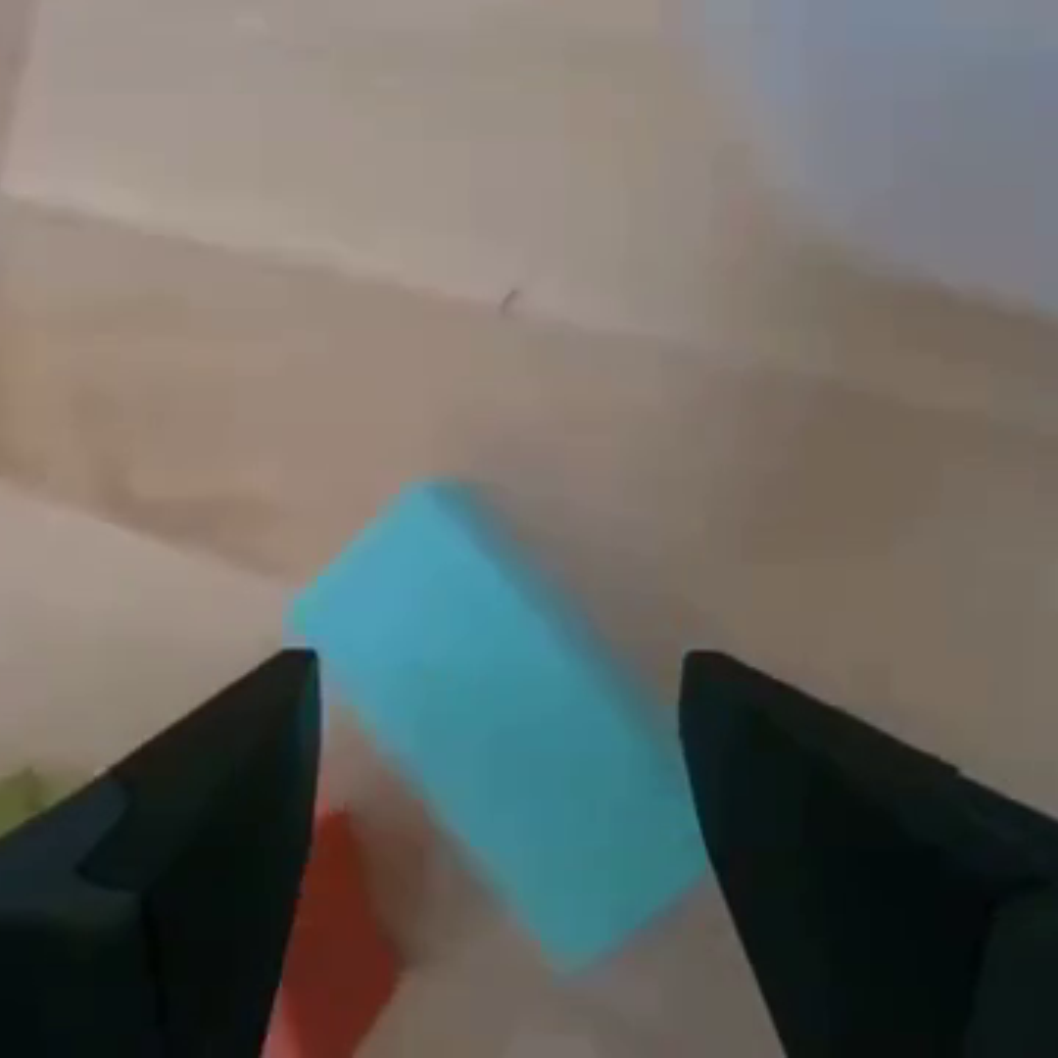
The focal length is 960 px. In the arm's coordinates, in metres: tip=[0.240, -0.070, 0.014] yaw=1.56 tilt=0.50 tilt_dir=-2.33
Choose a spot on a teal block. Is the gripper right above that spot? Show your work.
Teal block: pixel (501, 759)
Where the gripper would land: (544, 661)
Error right in the picture ≈ -0.006 m
Error up in the picture ≈ -0.013 m
Picture right, in the arm's axes = (cos(yaw), sin(yaw)) = (cos(1.56), sin(1.56)) = (0.011, 1.000)
Picture up, in the arm's axes = (-sin(yaw), cos(yaw)) = (-1.000, 0.011)
Move = error right × picture right + error up × picture up = -0.006 × (0.011, 1.000) + (-0.013) × (-1.000, 0.011) = (0.013, -0.006) m
New position = tip + move = (0.240, -0.070) + (0.013, -0.006) = (0.253, -0.076) m
Distance to move = √(0.013² + (-0.006)²) = 0.014 m
Lined up (within 0.02 m)? 0.014 < 0.02, so yes
